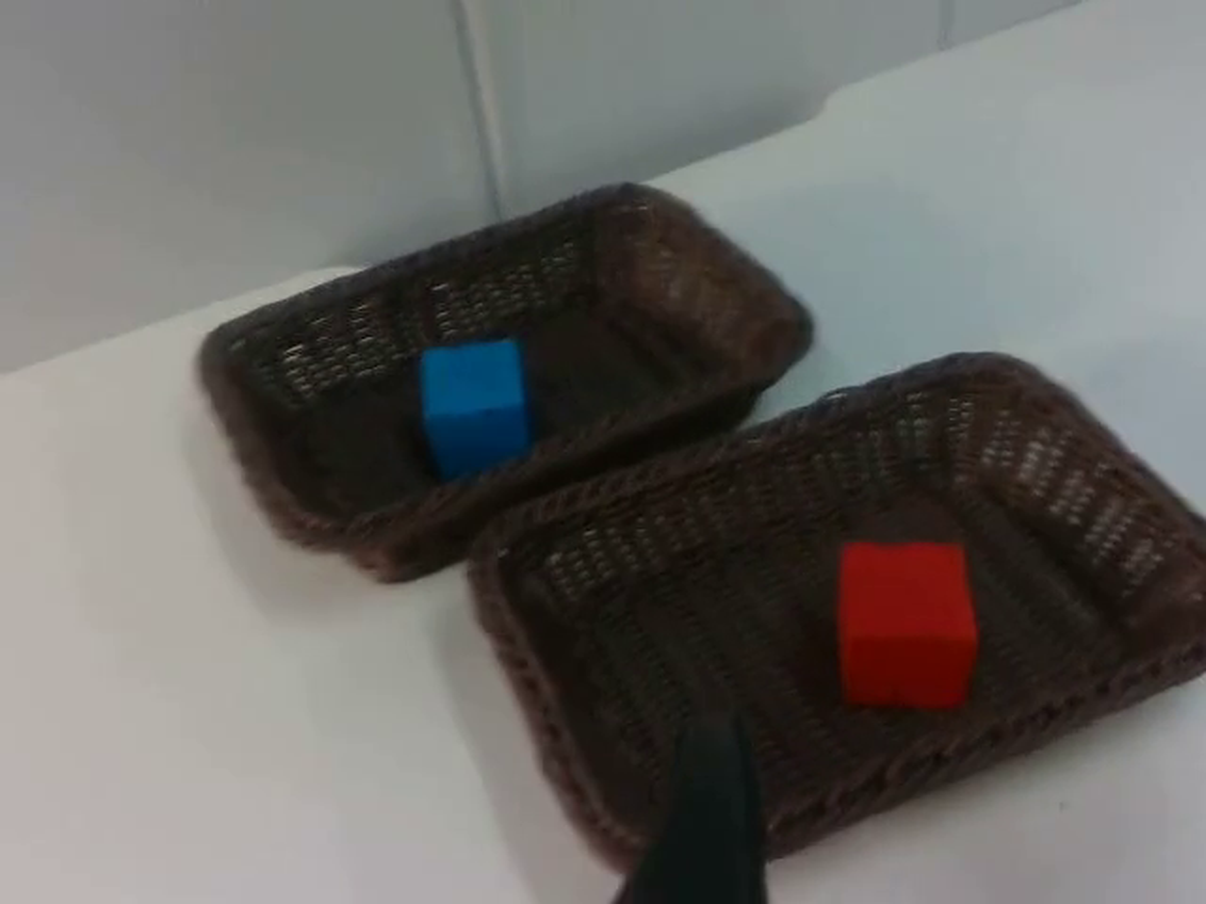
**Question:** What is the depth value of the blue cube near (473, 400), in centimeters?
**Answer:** 56.6

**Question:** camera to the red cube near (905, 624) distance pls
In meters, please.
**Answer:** 0.459

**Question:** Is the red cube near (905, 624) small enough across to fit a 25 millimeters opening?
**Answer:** No

